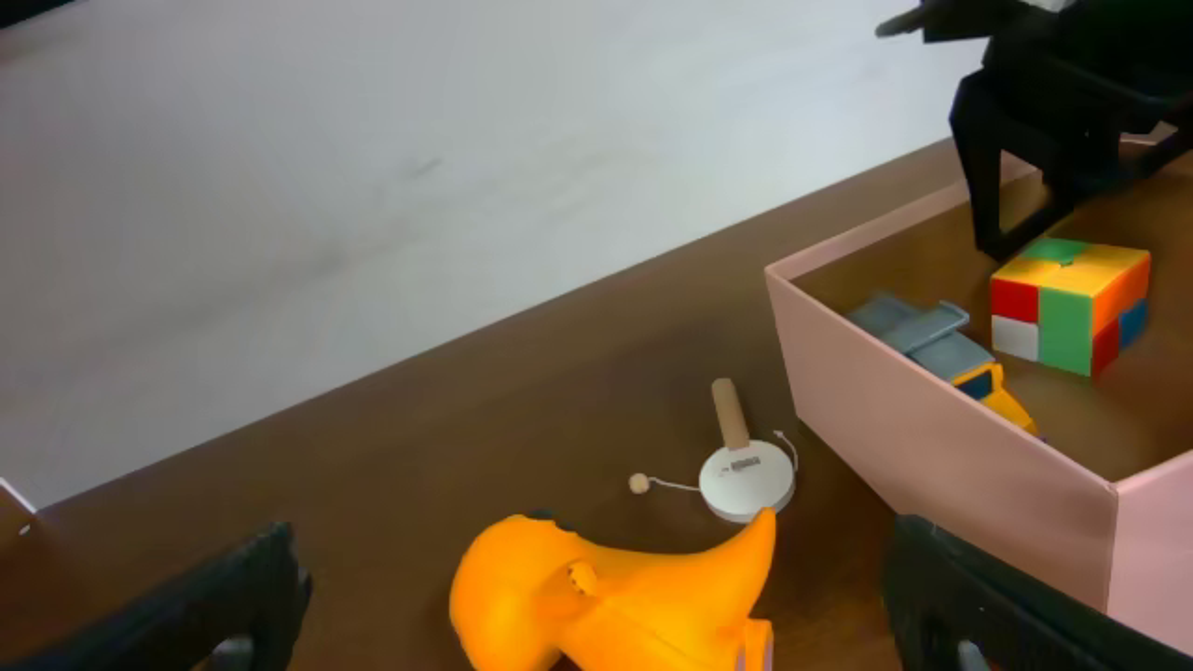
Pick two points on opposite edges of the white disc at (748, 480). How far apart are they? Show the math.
Real size ≈ 5.0 cm
Opposite edges: (704, 496), (794, 464)
Apparent size = √((794 - 704)² + (496 - 464)²) = 96 px
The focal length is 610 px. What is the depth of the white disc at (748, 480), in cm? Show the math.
Depth = focal length · real size / apparent size = 610 · 5.0 / 96 = 31.8 cm
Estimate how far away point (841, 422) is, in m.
0.301
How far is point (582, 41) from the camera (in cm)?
54.0
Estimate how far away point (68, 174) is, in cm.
50.9
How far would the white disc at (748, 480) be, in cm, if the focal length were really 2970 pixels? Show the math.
Depth = focal length · real size / apparent size = 2970 · 5.0 / 96 = 154.7 cm
